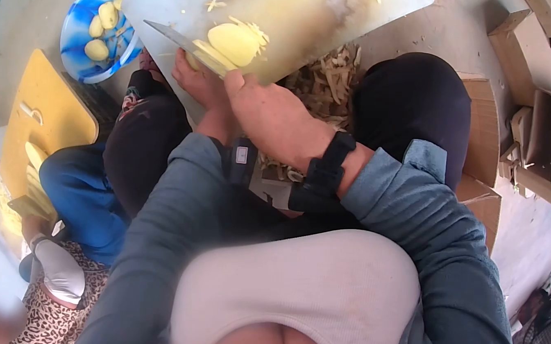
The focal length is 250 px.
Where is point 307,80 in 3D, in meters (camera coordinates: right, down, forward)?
(0.087, -0.229, 0.607)

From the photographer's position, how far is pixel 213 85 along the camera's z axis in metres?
0.352

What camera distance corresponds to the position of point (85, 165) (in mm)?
454

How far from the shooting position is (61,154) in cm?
40.7

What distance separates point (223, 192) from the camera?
0.313 meters

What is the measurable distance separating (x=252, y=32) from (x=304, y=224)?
33.5 cm

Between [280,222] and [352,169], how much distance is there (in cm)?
19.8

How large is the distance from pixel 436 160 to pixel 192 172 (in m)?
0.282

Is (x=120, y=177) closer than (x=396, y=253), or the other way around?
(x=396, y=253)

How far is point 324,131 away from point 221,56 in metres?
0.255

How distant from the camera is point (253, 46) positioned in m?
0.389

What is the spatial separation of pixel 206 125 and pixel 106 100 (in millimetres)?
666

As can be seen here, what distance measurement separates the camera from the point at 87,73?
0.602 meters

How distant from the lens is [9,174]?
1.789ft

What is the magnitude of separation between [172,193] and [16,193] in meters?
0.875

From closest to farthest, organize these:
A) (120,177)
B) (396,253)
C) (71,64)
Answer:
(396,253) < (120,177) < (71,64)

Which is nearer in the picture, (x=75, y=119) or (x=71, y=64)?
(x=75, y=119)

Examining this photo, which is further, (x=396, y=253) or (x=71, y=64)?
(x=71, y=64)

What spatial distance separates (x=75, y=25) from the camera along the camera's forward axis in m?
0.553

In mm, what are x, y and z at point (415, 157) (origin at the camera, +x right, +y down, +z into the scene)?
(152, -17, 240)

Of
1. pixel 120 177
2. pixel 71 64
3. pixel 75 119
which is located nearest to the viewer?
pixel 120 177

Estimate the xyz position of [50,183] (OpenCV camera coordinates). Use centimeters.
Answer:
(-45.3, 1.7, 36.0)

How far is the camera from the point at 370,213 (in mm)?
244
